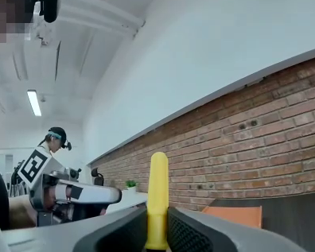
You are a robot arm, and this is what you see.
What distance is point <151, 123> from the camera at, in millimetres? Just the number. 1063
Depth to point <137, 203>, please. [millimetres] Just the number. 899
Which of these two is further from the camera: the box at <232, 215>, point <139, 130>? point <139, 130>
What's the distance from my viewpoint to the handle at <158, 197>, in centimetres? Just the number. 9.9
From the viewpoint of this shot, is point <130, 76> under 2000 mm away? Yes.
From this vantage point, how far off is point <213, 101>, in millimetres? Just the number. 792
